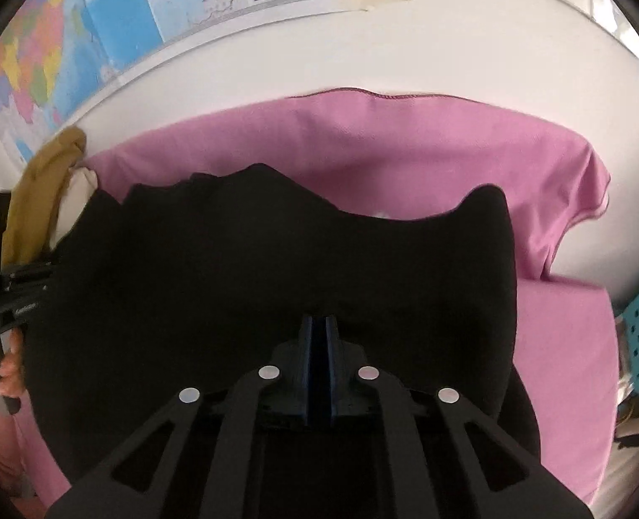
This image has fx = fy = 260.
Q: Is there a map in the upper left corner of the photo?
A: Yes, part of a colourful map is visible there.
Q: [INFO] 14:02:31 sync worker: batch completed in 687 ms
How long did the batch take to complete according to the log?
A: 687 ms
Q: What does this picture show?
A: It shows a close view of black and pink fabrics piled on a white surface, with a black gripper in front of them.
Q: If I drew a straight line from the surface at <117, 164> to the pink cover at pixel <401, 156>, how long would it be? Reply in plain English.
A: It comes to 13.2 inches.
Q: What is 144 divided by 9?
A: 16
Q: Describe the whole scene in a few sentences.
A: A black piece of fabric lies over a larger pink one on a white surface, with mustard-coloured cloth off to the left. Black gripper parts with pale round dots reach in from the bottom edge. Part of a colourful map shows in the top left corner.
